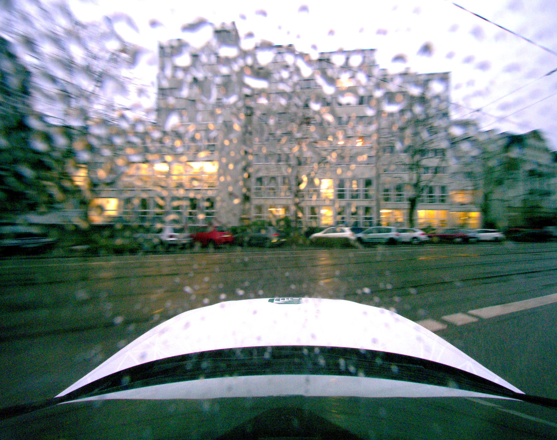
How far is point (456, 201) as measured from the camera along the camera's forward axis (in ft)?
116

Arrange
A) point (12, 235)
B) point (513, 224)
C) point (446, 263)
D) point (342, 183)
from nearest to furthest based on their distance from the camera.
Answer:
point (446, 263), point (12, 235), point (342, 183), point (513, 224)

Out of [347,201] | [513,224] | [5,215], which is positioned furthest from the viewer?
[513,224]

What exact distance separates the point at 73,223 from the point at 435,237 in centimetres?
3892

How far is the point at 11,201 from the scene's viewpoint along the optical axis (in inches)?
524

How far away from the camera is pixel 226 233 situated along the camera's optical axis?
1377 cm

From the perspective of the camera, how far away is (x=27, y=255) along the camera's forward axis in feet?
30.3

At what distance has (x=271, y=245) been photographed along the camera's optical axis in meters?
14.1

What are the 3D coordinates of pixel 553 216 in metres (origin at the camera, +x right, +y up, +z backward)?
(50.69, 0.48, -38.91)

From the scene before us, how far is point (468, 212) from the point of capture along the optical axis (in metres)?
32.7

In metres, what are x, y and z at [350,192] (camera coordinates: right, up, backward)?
(9.21, 3.53, -28.24)

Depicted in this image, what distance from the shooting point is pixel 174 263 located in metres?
7.55

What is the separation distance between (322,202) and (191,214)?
1699 cm

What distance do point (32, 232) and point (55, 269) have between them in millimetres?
5703

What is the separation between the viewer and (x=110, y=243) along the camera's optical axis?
10986 millimetres

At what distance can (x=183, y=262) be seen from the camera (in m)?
7.74

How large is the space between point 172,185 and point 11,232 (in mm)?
13595

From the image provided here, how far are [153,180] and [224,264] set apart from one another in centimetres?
1925

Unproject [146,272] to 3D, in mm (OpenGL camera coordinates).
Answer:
(-3954, -1556, -6082)

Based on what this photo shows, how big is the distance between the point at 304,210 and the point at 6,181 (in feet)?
96.4

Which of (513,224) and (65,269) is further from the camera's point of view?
(513,224)

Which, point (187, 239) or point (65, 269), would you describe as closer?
point (65, 269)
